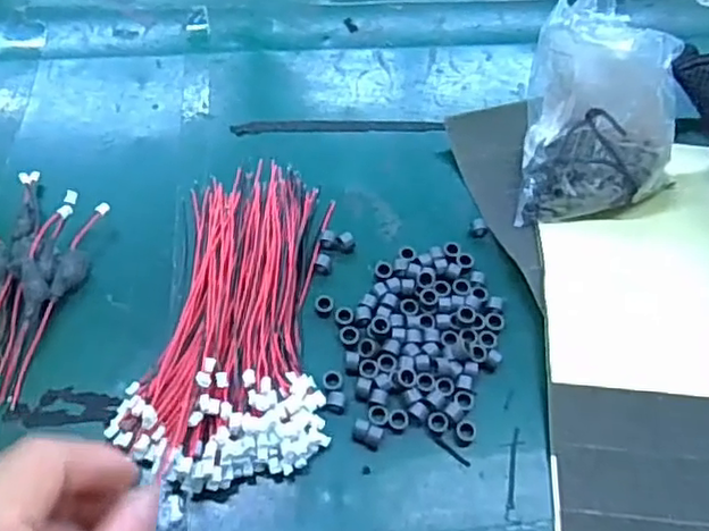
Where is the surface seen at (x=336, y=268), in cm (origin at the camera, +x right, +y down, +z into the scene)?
(-1.1, 0.1, 41.3)

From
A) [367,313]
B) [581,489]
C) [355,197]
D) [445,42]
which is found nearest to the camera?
[581,489]

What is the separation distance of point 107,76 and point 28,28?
7.6cm

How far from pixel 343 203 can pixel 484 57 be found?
0.17 meters

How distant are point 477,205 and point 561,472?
0.524ft

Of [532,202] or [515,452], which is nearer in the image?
[515,452]

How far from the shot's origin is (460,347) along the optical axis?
1.257 ft

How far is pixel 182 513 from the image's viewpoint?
34.8 centimetres

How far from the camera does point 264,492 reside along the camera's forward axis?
355 millimetres

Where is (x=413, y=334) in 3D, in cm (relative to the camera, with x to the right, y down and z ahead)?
(3.1, 3.5, 38.7)

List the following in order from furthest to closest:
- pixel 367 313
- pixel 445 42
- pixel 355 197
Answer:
pixel 445 42 > pixel 355 197 > pixel 367 313

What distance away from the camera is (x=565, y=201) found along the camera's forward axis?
41.9 cm

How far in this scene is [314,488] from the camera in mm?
357

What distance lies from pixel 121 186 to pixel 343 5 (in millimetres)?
223

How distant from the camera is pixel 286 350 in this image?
374 millimetres

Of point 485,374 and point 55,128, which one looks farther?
point 55,128

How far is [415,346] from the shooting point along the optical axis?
0.38 m

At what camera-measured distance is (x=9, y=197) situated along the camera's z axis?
42.8 centimetres

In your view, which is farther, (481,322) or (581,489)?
(481,322)

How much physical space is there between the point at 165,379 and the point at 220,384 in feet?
0.10

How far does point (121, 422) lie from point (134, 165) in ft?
0.55

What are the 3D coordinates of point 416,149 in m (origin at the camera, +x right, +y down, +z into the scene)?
(0.041, -0.078, 0.462)

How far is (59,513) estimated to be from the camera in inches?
9.98
